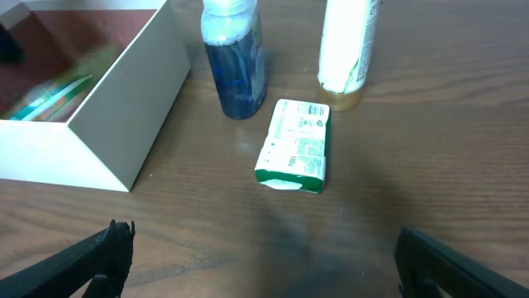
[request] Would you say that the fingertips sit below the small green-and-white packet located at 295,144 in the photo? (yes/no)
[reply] Yes
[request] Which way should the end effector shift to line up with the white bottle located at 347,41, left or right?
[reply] right
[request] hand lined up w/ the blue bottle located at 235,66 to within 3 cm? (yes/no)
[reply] No
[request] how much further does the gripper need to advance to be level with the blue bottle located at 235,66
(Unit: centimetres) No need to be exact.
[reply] 18
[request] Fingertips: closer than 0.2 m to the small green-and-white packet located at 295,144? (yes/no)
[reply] Yes
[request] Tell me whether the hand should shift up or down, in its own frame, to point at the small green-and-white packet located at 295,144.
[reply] down
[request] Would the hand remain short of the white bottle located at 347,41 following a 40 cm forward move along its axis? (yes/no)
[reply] No
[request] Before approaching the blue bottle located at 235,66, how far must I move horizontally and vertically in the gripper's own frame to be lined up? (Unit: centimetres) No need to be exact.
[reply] 2 left, 4 up
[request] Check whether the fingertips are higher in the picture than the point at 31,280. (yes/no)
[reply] Yes
